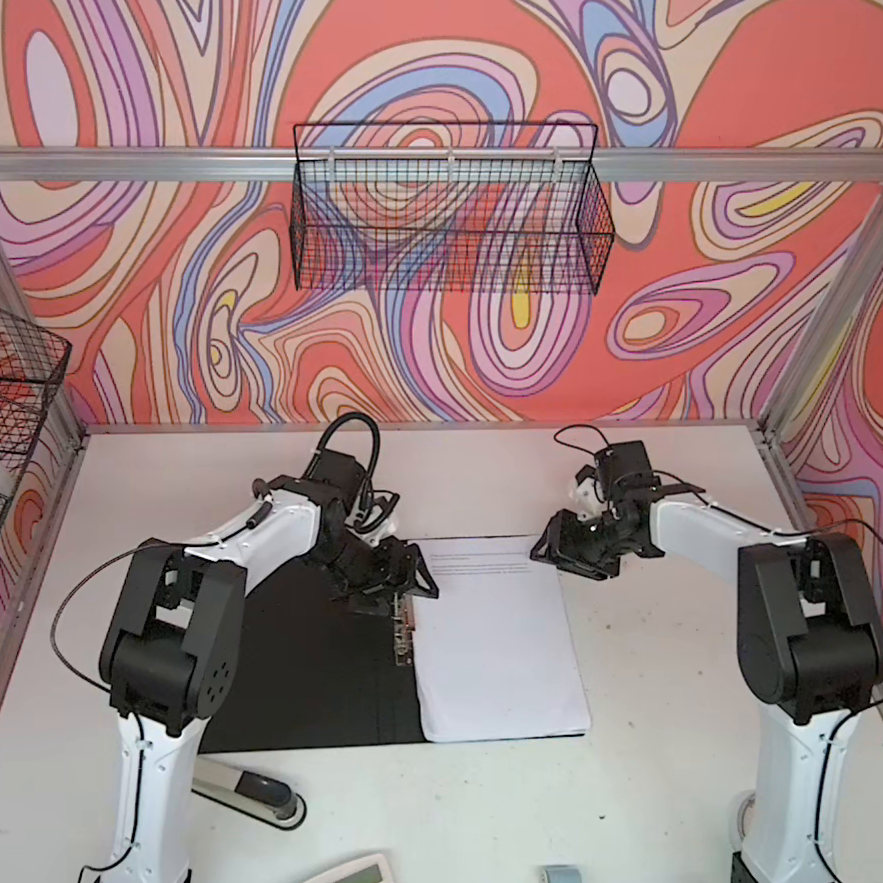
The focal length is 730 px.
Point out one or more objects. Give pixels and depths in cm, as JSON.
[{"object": "black grey stapler", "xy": [267, 799], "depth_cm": 79.4}]
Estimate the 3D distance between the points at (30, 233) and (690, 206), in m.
0.902
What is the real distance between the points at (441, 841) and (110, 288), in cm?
87.5
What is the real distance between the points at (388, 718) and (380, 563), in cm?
19.5
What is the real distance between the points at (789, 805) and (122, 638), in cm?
56.4
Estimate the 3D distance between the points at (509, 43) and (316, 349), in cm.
49.6
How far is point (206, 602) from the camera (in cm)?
57.0
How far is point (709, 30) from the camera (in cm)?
84.0
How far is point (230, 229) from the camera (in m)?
1.009
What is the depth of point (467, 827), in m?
0.840
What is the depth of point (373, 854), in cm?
77.5
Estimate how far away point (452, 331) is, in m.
1.156
